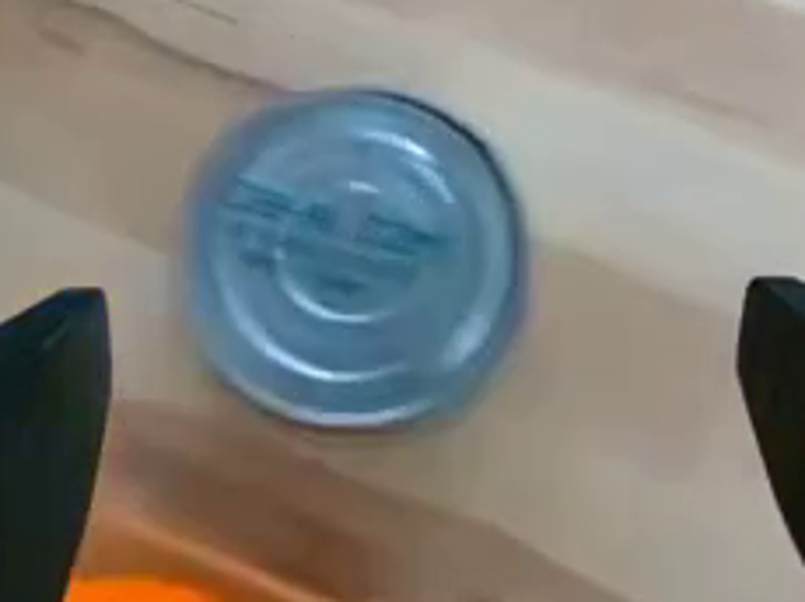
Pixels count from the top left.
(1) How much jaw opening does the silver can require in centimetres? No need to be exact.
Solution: About 8 cm
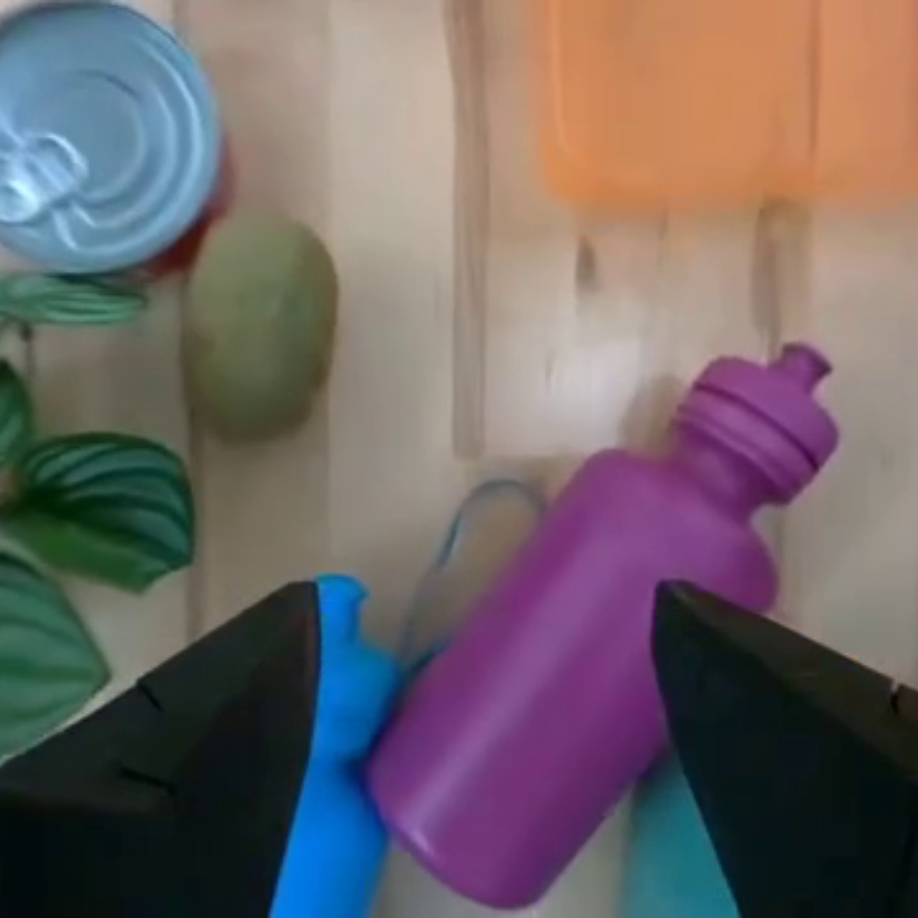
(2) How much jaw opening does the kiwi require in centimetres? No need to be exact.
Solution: About 5 cm
